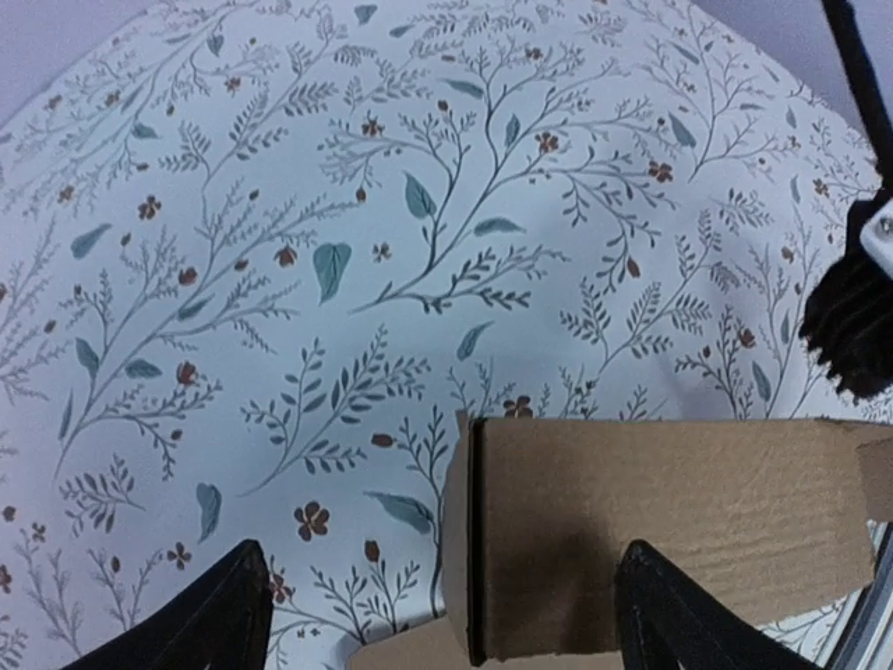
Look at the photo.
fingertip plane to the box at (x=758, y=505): 0.4 in
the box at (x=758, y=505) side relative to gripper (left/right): right
